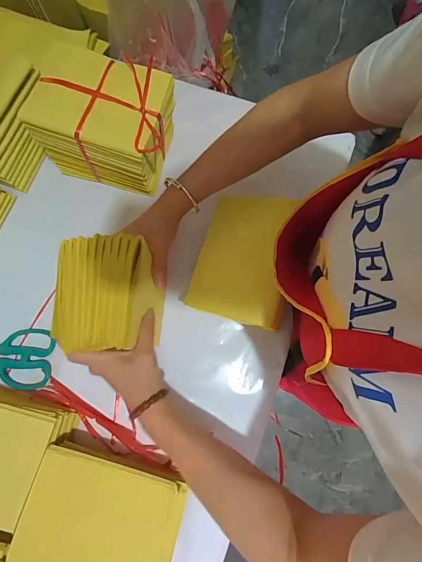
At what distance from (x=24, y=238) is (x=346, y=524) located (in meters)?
0.889

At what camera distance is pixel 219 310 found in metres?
0.387

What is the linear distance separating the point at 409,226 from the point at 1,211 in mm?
542

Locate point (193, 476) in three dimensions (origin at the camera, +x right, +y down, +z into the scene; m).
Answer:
(-0.018, 0.195, 0.322)

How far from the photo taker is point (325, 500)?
4.108 ft

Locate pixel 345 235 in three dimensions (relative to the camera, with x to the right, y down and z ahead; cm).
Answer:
(9.9, -3.5, 23.3)

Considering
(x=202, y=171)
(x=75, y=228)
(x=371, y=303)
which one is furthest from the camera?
(x=75, y=228)

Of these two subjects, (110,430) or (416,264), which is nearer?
(416,264)

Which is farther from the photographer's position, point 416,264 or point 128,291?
point 128,291

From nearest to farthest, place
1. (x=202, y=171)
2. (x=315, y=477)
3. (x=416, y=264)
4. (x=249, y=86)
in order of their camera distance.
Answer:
(x=416, y=264), (x=202, y=171), (x=315, y=477), (x=249, y=86)

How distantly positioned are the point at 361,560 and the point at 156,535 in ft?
1.028

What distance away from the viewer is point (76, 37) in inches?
21.19

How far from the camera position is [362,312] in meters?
0.215

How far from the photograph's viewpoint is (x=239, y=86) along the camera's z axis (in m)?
1.539

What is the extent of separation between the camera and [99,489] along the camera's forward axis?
44.1cm

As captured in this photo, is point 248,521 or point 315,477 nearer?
point 248,521

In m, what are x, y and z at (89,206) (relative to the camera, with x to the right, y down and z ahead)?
(-0.342, -0.212, 0.864)

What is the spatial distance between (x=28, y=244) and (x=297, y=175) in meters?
0.720

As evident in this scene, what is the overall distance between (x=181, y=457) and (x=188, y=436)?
2.0 cm

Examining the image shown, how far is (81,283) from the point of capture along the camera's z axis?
0.306 meters

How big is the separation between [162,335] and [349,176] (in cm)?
33.3

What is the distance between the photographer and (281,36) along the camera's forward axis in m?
1.662

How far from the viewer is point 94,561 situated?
37.8 centimetres
